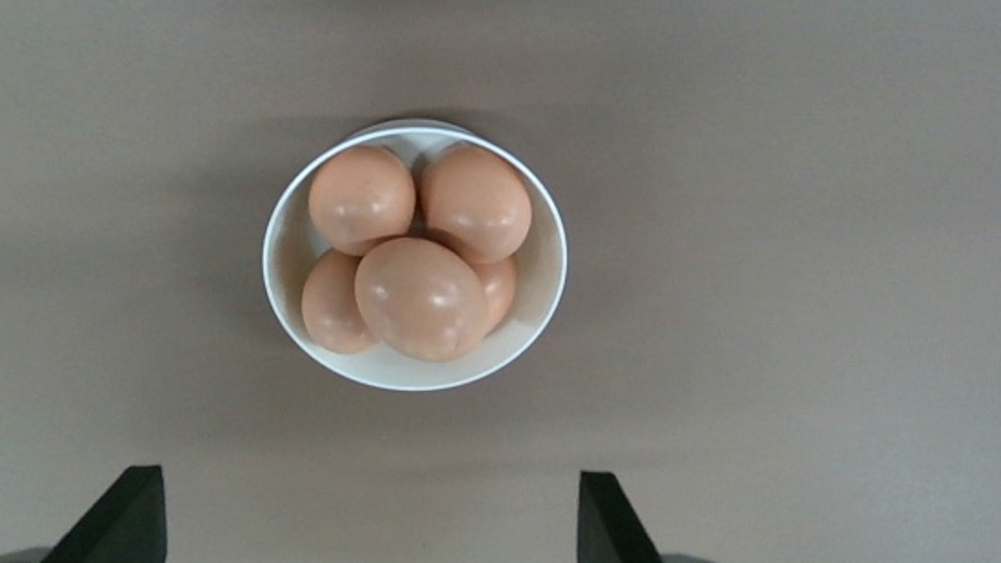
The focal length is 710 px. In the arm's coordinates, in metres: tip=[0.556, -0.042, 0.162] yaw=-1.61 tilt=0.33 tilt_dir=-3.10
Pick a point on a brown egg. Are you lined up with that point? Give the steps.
Brown egg: at (422, 298)
Going straight down, the gripper lands at: (382, 285)
Error right in the image: about 0.013 m
Error up in the image: about -0.004 m
Image right, in the arm's axes = (cos(yaw), sin(yaw)) = (cos(-1.61), sin(-1.61)) = (-0.039, -0.999)
Image up, in the arm's axes = (-sin(yaw), cos(yaw)) = (0.999, -0.039)
Move = error right * image right + error up * image up = 0.013 * (-0.039, -0.999) + (-0.004) * (0.999, -0.039) = (-0.005, -0.013) m
New position = tip + move = (0.556, -0.042) + (-0.005, -0.013) = (0.551, -0.055) m
Length of the move = sqrt((-0.005)^2 + (-0.013)^2) = 0.014 m
Lined up (within 0.02 m)? 0.014 < 0.02, so yes
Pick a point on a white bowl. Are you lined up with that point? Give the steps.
White bowl: at (293, 246)
Going straight down, the gripper lands at: (382, 285)
Error right in the image: about -0.037 m
Error up in the image: about -0.004 m
Image right, in the arm's axes = (cos(yaw), sin(yaw)) = (cos(-1.61), sin(-1.61)) = (-0.039, -0.999)
Image up, in the arm's axes = (-sin(yaw), cos(yaw)) = (0.999, -0.039)
Move = error right * image right + error up * image up = -0.037 * (-0.039, -0.999) + (-0.004) * (0.999, -0.039) = (-0.003, 0.037) m
New position = tip + move = (0.556, -0.042) + (-0.003, 0.037) = (0.553, -0.005) m
Length of the move = sqrt((-0.003)^2 + 0.037^2) = 0.037 m
Lined up (within 0.02 m)? 0.037 >= 0.02, so no
